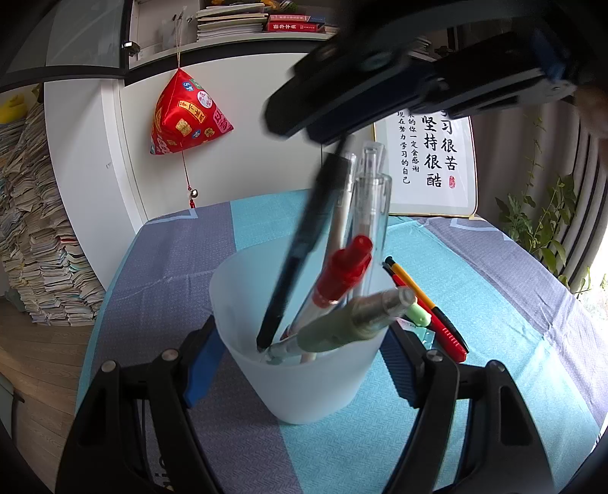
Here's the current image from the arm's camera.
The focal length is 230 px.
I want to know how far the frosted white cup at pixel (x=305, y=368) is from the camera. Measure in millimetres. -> 66
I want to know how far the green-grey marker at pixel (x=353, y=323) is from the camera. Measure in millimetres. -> 58
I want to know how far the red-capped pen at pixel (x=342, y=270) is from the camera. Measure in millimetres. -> 61
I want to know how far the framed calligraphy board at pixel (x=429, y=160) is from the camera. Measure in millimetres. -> 310
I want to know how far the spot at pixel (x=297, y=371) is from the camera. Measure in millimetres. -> 66
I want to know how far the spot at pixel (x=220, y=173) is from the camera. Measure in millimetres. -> 548
